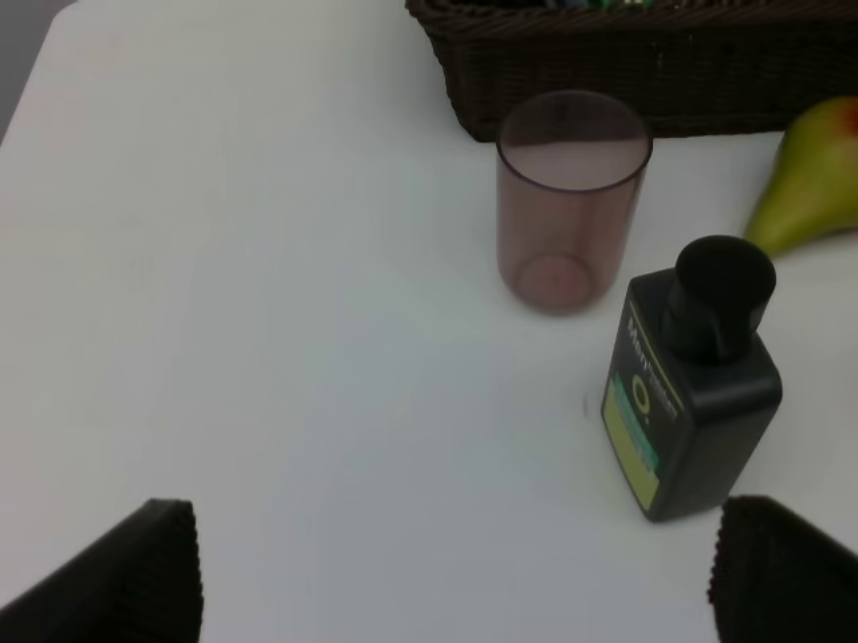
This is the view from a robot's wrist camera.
In the camera image, is it false that the pink cup isn't on the pear's right? -> no
If the camera image were flipped horizontally, on which side of the pink cup would the pear appear, left or right? -> left
Rotate the picture 90 degrees clockwise: which edge, bottom or top, is the dark basket at (644,68) now closer to? -> bottom
